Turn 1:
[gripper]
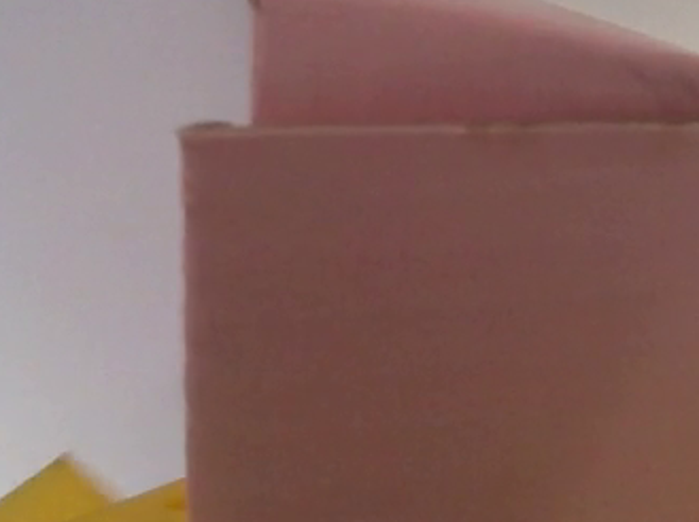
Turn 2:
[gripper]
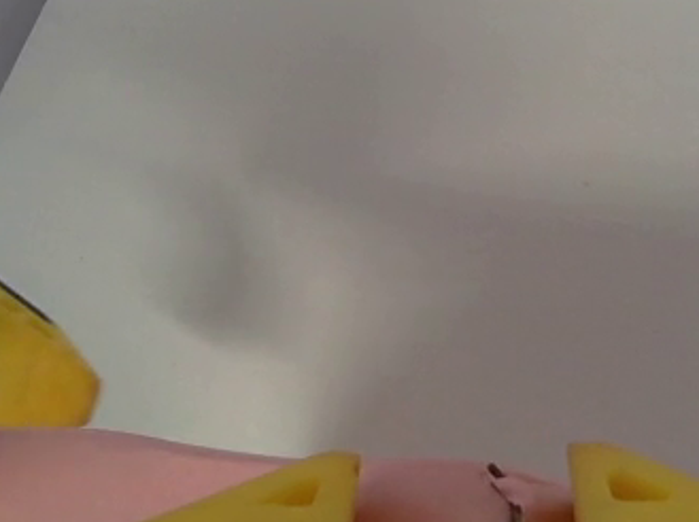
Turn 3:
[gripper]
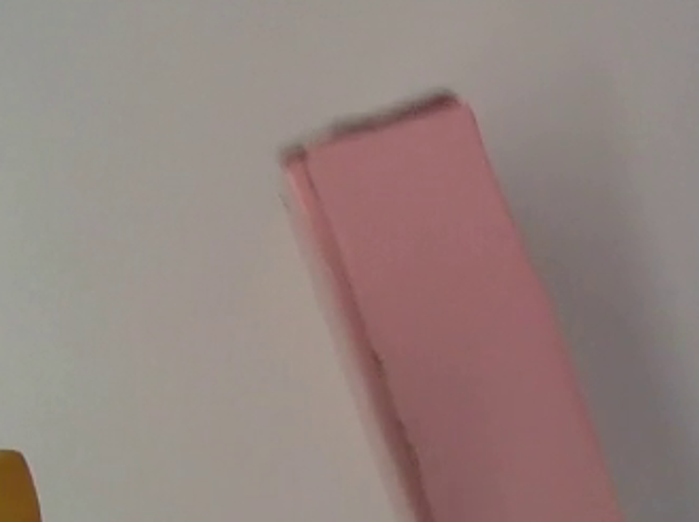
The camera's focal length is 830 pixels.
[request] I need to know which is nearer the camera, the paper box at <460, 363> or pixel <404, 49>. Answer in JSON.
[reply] {"estimate": "paper box at <460, 363>"}
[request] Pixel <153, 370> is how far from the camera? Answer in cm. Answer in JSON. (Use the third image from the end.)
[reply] {"estimate_cm": 80.9}
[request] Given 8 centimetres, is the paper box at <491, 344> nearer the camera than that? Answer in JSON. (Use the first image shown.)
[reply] {"estimate": true}
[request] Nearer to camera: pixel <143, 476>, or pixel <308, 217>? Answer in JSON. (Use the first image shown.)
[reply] {"estimate": "pixel <308, 217>"}
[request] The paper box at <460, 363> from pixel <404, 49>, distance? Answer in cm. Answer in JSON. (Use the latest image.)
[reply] {"estimate_cm": 14.4}
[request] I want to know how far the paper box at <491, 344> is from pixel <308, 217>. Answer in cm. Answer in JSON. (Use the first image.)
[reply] {"estimate_cm": 1.5}
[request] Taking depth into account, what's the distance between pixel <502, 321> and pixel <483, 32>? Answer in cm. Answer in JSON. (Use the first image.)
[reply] {"estimate_cm": 2.0}
